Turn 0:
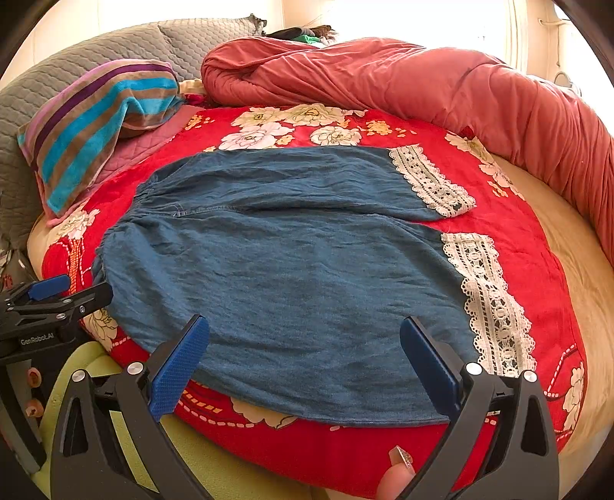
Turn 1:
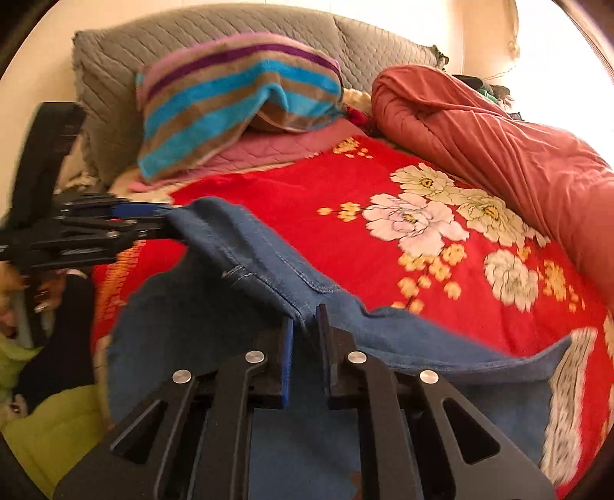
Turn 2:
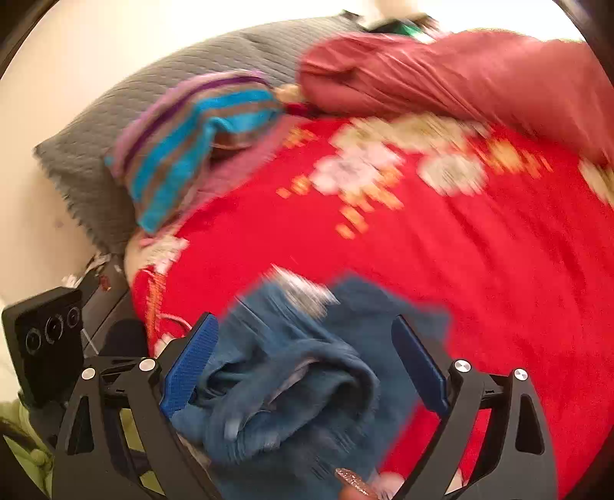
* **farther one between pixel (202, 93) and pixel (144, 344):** pixel (202, 93)
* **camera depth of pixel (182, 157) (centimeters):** 52.8
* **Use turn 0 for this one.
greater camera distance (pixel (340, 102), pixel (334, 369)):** pixel (340, 102)
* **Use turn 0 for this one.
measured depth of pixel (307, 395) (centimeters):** 13.7
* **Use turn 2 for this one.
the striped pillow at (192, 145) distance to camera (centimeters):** 52.8
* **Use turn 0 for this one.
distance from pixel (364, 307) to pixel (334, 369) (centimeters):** 5.5
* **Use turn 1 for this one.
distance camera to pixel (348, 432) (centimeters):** 10.6
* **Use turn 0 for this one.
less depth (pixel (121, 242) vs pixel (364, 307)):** pixel (364, 307)
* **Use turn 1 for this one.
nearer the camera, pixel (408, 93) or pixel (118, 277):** pixel (118, 277)
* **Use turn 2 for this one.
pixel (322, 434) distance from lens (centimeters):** 13.0
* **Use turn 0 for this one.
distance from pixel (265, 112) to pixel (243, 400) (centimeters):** 67.2
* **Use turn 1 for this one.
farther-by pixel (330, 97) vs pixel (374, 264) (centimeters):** 29.4
